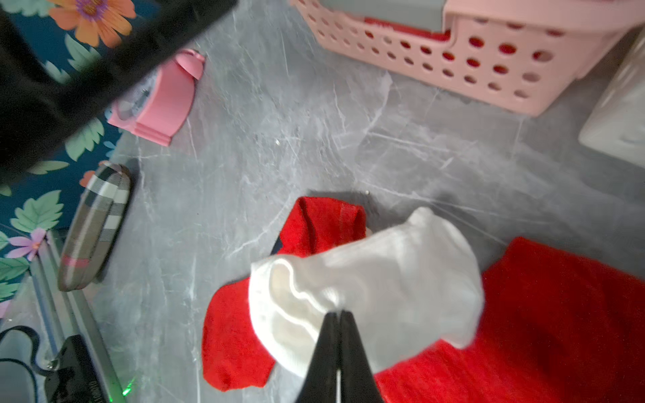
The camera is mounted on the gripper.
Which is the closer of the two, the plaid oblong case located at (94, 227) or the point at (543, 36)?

The point at (543, 36)

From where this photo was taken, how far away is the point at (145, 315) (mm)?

256 mm

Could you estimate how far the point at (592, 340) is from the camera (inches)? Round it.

4 in

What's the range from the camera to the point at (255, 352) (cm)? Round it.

18 cm

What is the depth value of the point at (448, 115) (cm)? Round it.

17 cm

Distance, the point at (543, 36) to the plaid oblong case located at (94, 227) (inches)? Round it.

17 in

